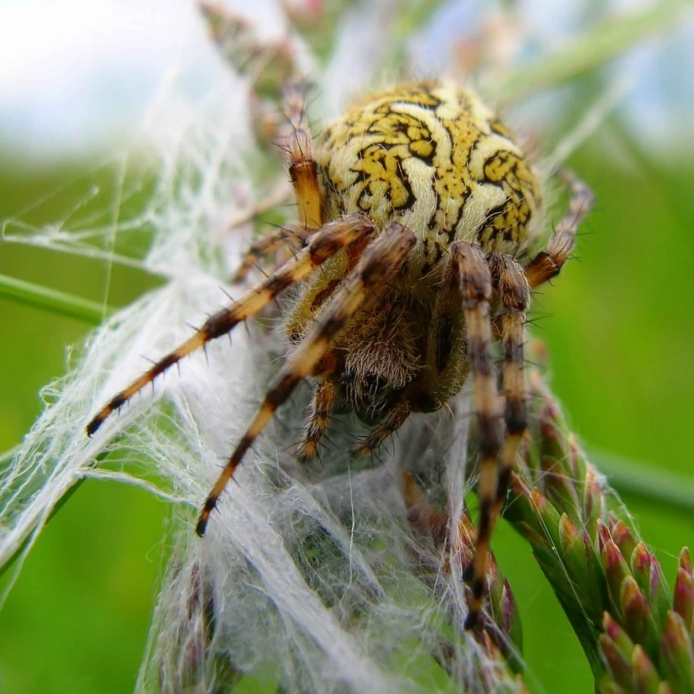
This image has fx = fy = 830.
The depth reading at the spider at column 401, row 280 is 30 mm.
